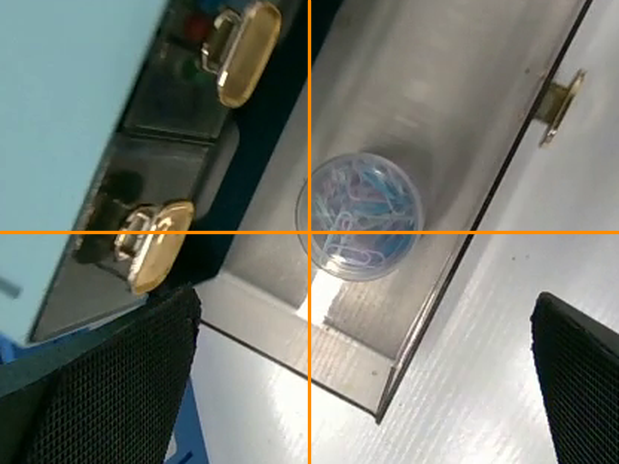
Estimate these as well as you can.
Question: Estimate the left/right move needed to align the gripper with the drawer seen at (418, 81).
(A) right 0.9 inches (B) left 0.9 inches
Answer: A

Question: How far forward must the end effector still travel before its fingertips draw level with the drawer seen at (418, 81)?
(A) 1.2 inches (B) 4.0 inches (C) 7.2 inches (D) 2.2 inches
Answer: C

